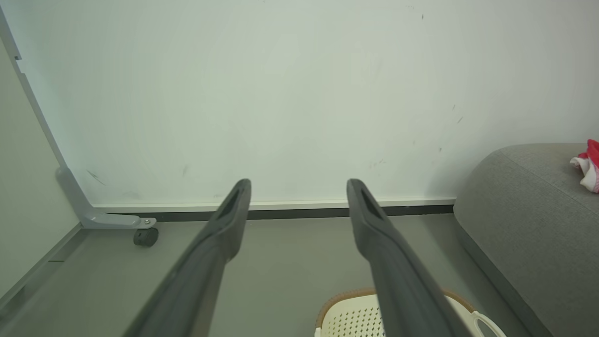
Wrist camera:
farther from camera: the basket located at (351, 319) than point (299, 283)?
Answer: Nope.
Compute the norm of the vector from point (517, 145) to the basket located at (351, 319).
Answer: Estimated: 22.3 in.
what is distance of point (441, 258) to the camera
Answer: I'd estimate 26.4 in.
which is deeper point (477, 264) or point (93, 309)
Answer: Point (477, 264), I'd say.
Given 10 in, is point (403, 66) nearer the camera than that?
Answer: Nope.
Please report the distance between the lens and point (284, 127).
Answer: 25.4 in from the camera.
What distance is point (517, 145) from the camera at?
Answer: Roughly 22.3 in.
